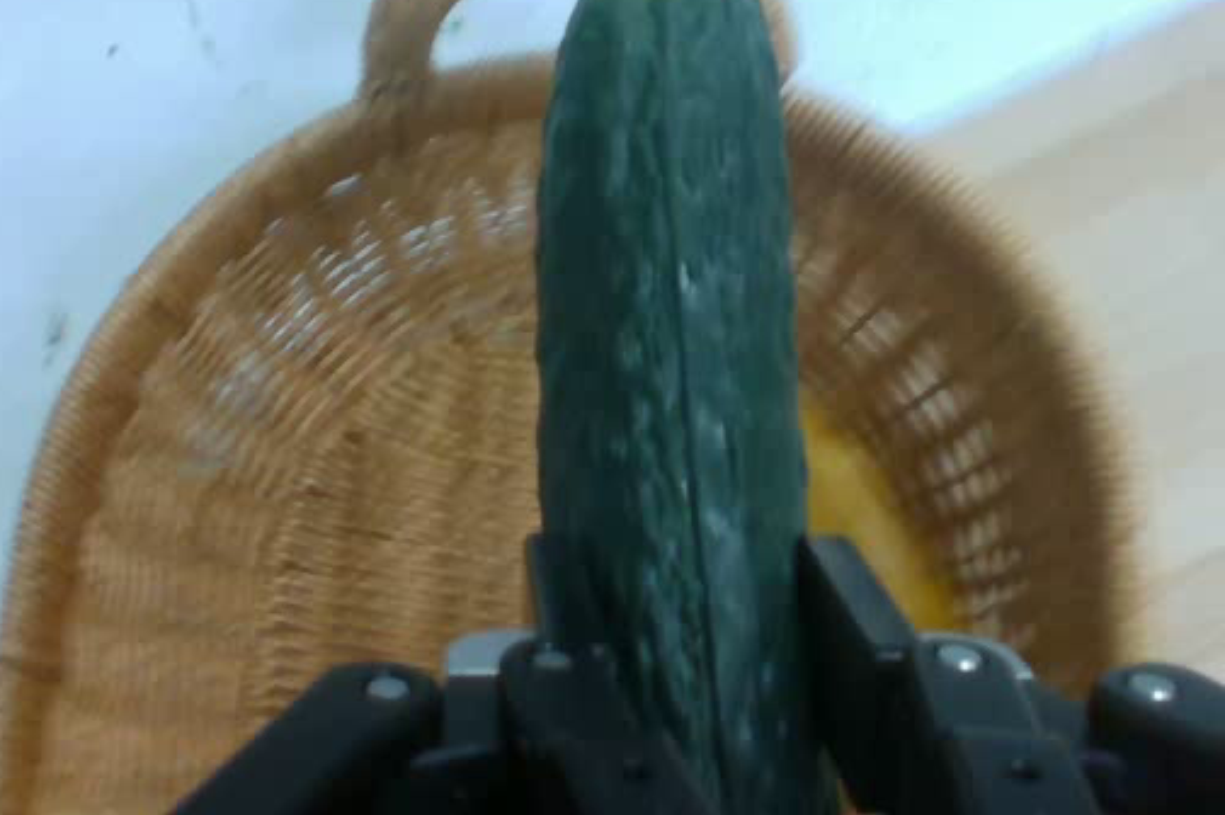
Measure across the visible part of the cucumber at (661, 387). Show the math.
True size ≈ 3.0 cm
Edge pixels: (541, 397), (797, 377)
Apparent size = √((797 − 541)² + (397 − 377)²) = 257 px
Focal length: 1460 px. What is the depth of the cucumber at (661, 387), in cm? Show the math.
Depth = focal length × true size / apparent size = 1460 × 3.0 / 257 = 17.0 cm
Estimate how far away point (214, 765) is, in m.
0.40
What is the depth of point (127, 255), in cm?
47.7
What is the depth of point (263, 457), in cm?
42.1
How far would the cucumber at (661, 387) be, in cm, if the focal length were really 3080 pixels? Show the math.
Depth = focal length × true size / apparent size = 3080 × 3.0 / 257 = 36.0 cm
